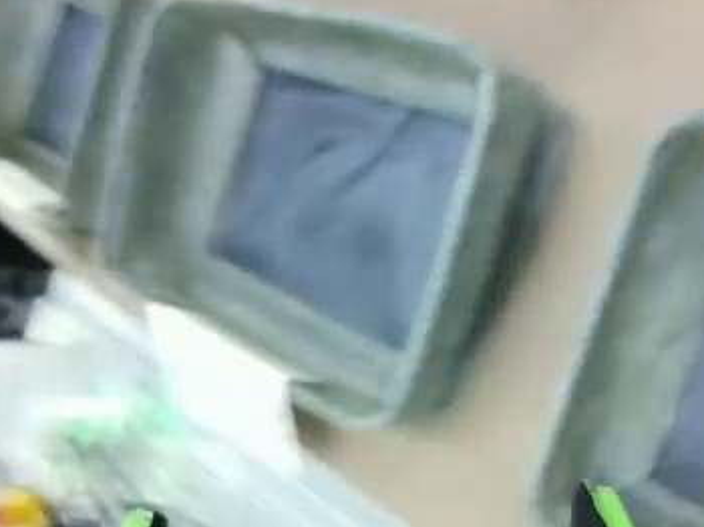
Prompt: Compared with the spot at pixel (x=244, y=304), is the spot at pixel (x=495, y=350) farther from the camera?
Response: no

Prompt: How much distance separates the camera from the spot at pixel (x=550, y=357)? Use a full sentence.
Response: From the lens, the spot at pixel (x=550, y=357) is about 0.431 metres away.

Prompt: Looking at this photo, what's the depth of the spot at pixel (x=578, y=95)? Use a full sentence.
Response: The depth of the spot at pixel (x=578, y=95) is 0.443 metres.

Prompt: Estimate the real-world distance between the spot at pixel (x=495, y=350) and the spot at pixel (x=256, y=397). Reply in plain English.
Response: Straight-line distance, the spot at pixel (x=495, y=350) to the spot at pixel (x=256, y=397): 0.157 metres.

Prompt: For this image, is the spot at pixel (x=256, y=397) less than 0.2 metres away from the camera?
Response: no

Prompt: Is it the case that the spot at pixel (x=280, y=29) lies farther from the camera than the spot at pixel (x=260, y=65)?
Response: no

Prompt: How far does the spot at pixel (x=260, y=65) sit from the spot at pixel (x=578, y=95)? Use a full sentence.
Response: The estimated distance from the spot at pixel (x=260, y=65) to the spot at pixel (x=578, y=95) is 0.257 metres.

